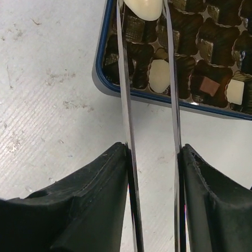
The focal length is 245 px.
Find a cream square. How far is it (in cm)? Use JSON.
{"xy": [235, 91], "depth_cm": 28.4}
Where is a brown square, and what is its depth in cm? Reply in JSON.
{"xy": [208, 85], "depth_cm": 25.6}
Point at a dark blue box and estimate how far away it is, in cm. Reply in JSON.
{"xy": [103, 82], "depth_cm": 20.1}
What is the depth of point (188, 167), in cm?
10.3
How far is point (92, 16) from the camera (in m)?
0.249
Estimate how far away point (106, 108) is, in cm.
25.7
